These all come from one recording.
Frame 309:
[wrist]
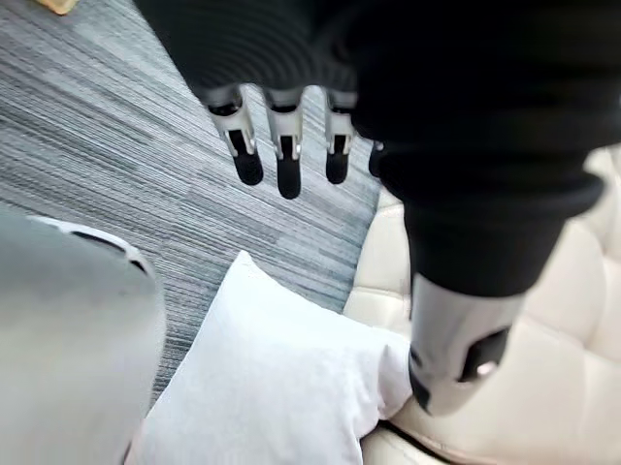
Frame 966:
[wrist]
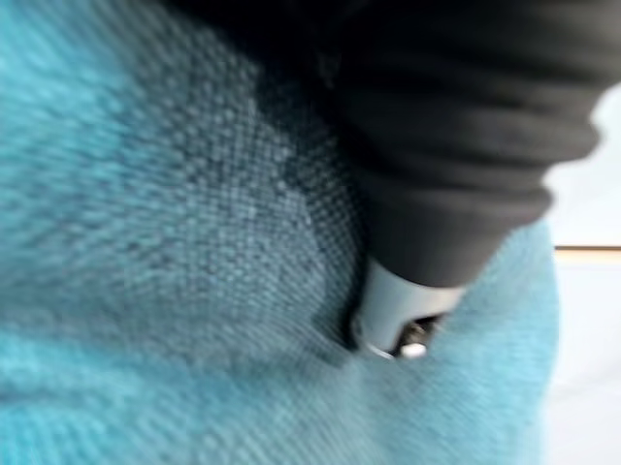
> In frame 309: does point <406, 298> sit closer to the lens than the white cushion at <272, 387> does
no
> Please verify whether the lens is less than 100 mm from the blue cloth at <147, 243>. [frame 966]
yes
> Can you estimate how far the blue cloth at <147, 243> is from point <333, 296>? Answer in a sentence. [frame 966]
As the crow flies, point <333, 296> to the blue cloth at <147, 243> is 45 mm.
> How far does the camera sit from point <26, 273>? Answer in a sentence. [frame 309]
The estimated depth of point <26, 273> from the camera is 122 mm.
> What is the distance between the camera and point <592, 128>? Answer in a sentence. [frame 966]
The camera sees point <592, 128> at a depth of 53 mm.
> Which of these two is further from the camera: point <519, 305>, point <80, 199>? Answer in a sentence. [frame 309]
Of point <519, 305> and point <80, 199>, the one farther from the camera is point <80, 199>.
